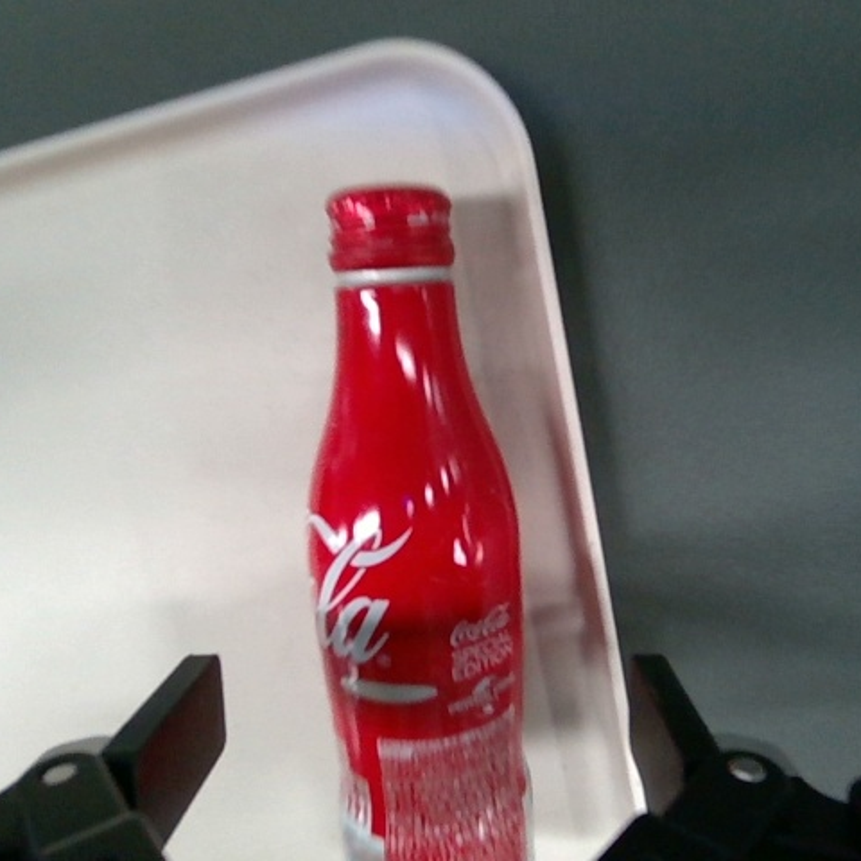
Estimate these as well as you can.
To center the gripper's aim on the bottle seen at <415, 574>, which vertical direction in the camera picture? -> up
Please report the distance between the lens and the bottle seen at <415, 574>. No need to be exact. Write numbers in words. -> sixteen centimetres
